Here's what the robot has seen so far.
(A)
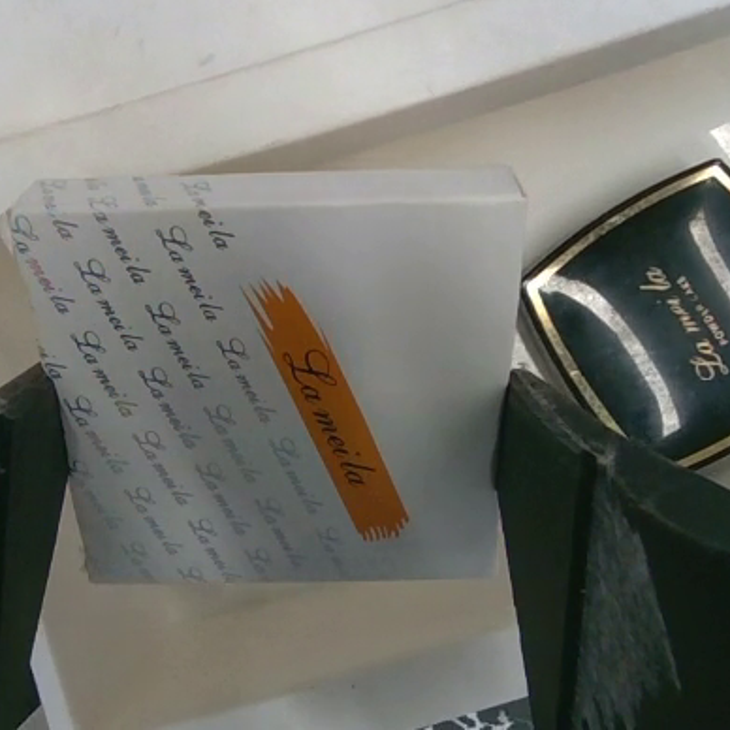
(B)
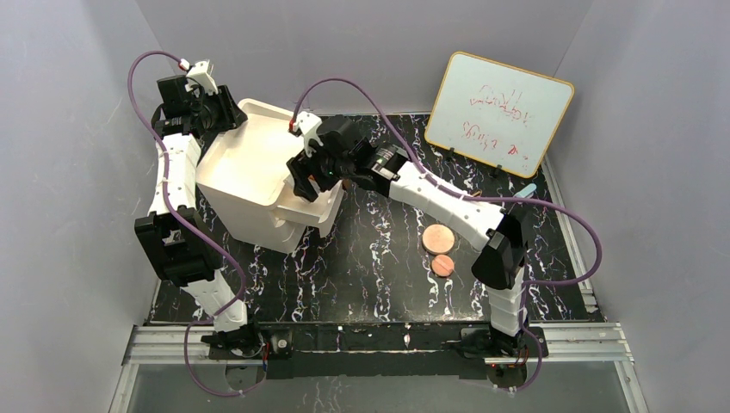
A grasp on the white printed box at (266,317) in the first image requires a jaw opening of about 7.0 cm.
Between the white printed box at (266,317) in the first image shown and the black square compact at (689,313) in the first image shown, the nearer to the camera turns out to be the white printed box.
